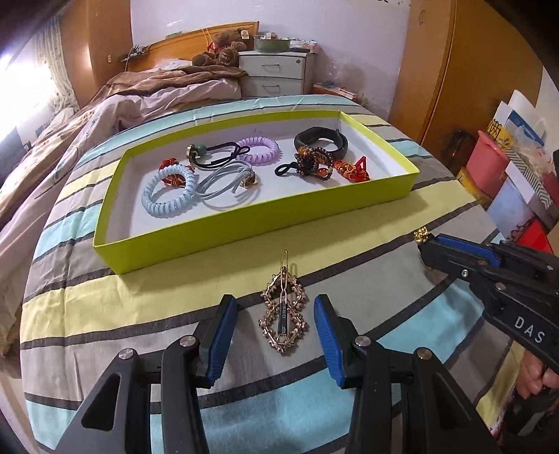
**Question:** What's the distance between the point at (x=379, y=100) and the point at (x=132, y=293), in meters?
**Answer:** ~1.801 m

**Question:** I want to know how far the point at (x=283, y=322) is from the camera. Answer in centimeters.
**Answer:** 11.7 cm.

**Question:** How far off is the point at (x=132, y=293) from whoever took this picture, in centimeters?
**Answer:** The depth is 12.2 cm.

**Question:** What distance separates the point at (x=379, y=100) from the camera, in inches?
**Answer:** It's 48.1 in away.

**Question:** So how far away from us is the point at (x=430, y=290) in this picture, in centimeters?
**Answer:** It's 13.0 cm away.

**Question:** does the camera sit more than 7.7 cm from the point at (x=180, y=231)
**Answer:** Yes

